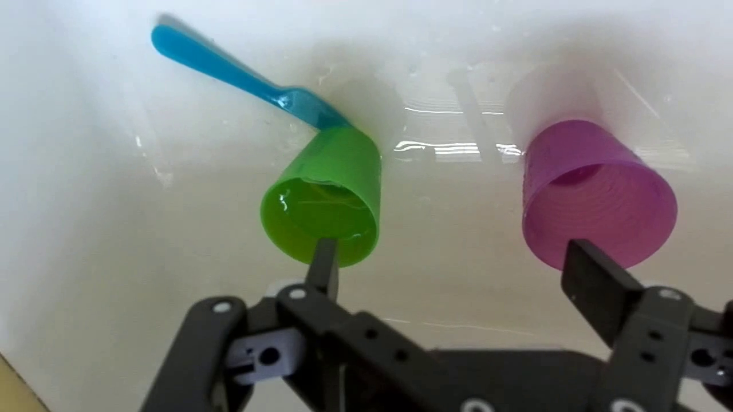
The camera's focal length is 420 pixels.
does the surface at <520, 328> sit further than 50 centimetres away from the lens Nope.
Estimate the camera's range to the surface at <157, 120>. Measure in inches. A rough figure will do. 14 inches or so.
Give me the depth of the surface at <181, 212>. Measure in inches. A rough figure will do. The depth is 16 inches.
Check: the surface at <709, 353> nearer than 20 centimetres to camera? Yep.
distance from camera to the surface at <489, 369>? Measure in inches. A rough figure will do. The surface at <489, 369> sits about 3 inches away.
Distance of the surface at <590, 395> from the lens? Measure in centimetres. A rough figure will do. Somewhere near 8 centimetres.
